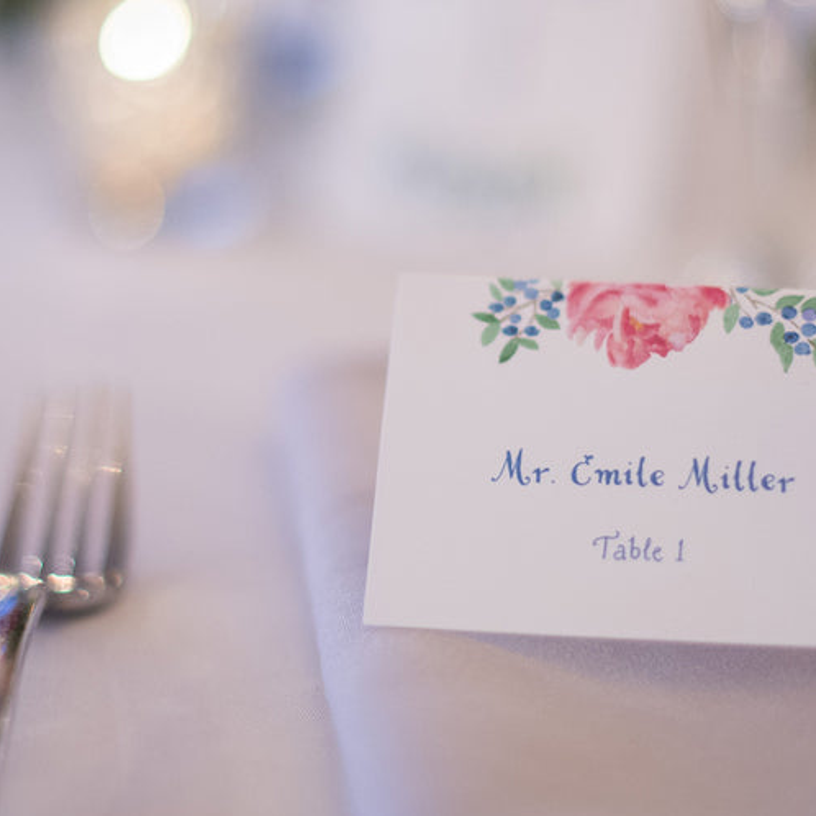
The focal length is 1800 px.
For a two-finger grasp, how wide is the fork tines at 69,502, in centimetres? Roughly is fine. Just the number.
Answer:
2
Is the fork tines at 69,502 or the white folded place card at 649,462 the nearer one?
Answer:
white folded place card
